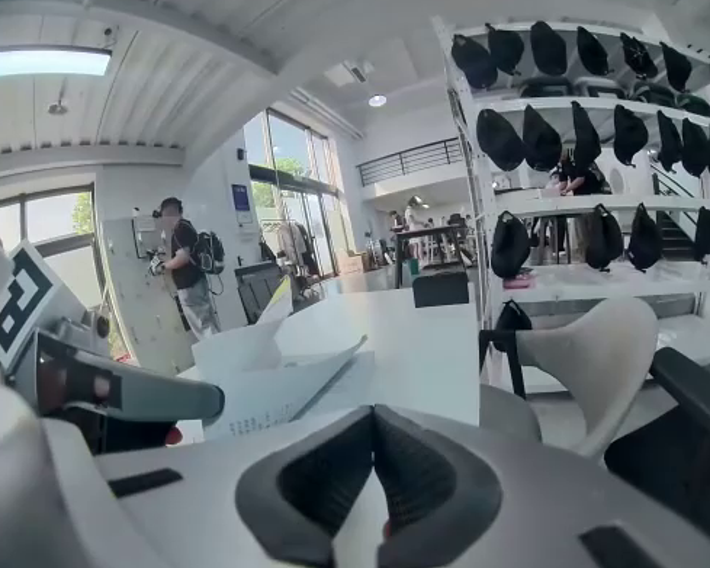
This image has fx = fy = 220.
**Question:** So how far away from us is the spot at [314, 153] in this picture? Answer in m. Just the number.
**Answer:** 5.089

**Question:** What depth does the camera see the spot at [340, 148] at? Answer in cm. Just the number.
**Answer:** 539.6

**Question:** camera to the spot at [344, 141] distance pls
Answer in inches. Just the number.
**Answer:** 219.7

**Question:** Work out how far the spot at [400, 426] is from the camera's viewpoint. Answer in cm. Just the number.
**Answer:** 7.6

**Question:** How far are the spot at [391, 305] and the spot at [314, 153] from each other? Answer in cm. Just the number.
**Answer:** 569.0

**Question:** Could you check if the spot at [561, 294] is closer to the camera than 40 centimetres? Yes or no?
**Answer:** no

